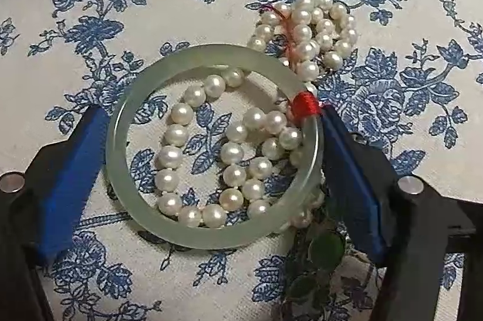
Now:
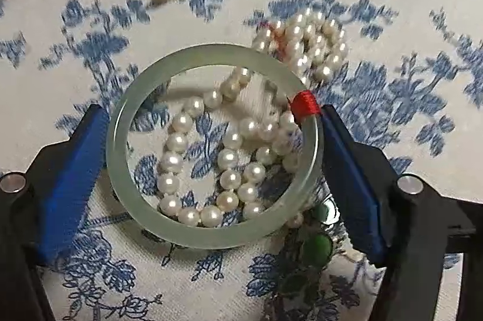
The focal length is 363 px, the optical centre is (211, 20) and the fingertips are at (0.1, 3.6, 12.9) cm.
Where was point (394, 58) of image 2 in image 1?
[405, 45]
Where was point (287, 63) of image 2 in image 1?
[296, 48]
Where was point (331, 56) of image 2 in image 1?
[340, 42]
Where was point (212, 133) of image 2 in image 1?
[213, 125]
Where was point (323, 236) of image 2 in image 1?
[335, 235]
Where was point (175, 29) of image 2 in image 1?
[173, 13]
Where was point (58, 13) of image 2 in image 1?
out of view
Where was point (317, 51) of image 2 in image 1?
[326, 36]
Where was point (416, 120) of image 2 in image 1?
[429, 111]
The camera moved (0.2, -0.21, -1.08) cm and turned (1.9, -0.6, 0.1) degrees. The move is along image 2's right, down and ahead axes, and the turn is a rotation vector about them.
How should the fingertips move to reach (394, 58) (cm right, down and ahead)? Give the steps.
Match in image 1: (405, 45)
Lens distortion: too large to triangulate
Depth ~ 15.7 cm
Right of the camera ~ 8.8 cm
Down from the camera ~ 1.8 cm
Offset = (right, down, depth) - fingertips = (8.8, 1.8, 15.7) - (0.1, 3.6, 12.9) = (8.7, -1.8, 2.8) cm
Between the fingers? no
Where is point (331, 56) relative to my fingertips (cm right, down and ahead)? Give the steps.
Match in image 1: (340, 42)
Lens distortion: small
Without the rotation = (340, 42) rotated by (-1.9, 0.6, -0.1) degrees = (345, 54)
Parallax in x = 345 - 331 = 14 px
Pixels from centre = 345 - 211 = 134 px
Depth = (focal length * move right - pixels from centre * move ahead) / parallax = (363 * 0.2 - 134 * (-1.08)) / 14 = (72.6 - (-144.72)) / 14 = 217.32 / 14 = 15.5 cm
Right of the camera ~ 5.4 cm
Down from the camera ~ 1.6 cm
Offset = (right, down, depth) - fingertips = (5.4, 1.6, 15.5) - (0.1, 3.6, 12.9) = (5.3, -2.0, 2.6) cm
Between the fingers? no
